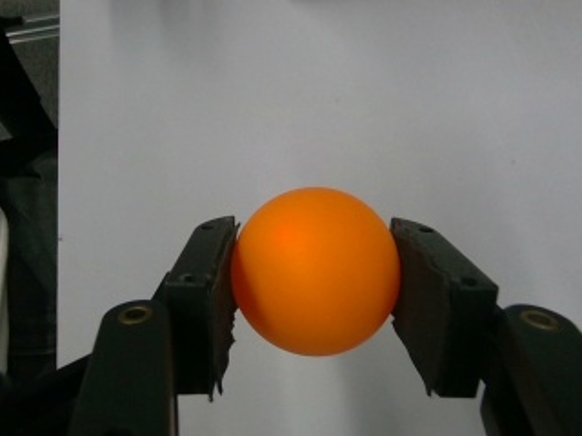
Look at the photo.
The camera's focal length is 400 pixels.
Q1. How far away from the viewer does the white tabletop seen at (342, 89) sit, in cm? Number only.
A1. 25

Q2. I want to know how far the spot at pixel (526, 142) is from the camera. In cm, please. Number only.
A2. 23

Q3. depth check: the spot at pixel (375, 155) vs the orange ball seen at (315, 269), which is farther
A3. spot at pixel (375, 155)

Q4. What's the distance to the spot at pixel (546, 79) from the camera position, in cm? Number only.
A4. 25

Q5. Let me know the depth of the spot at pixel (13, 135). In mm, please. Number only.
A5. 507

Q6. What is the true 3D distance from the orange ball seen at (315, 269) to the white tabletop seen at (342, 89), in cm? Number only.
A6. 19

